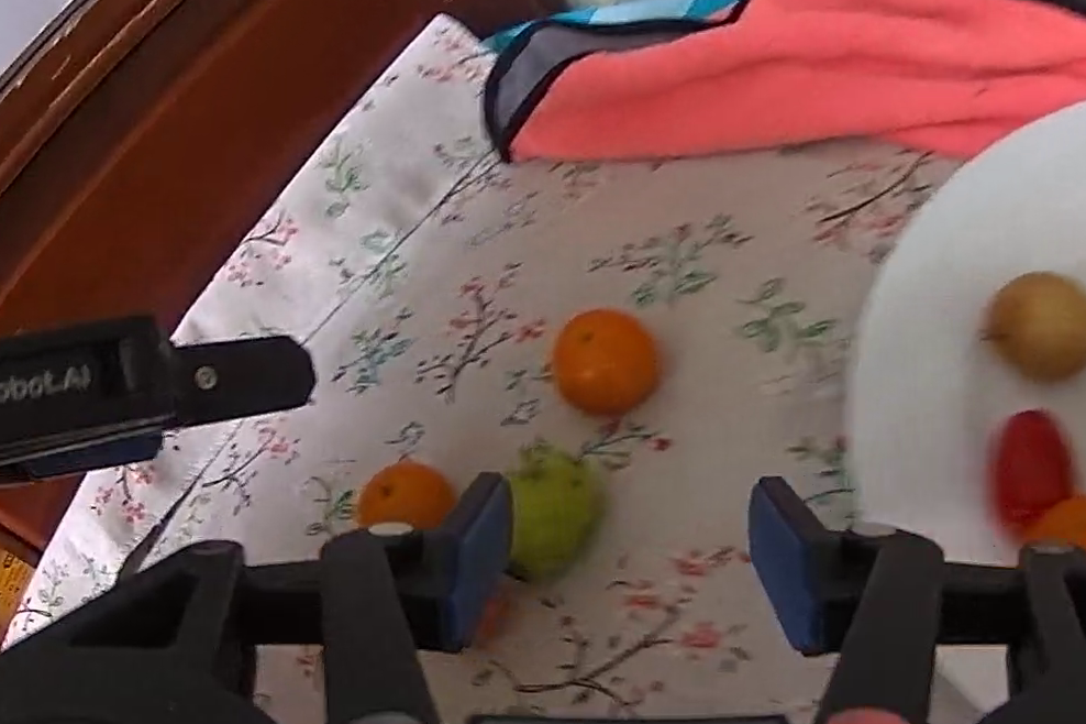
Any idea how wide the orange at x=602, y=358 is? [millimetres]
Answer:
Best guess: 33 millimetres.
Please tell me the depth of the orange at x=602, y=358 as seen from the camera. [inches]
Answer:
Around 9.5 inches.
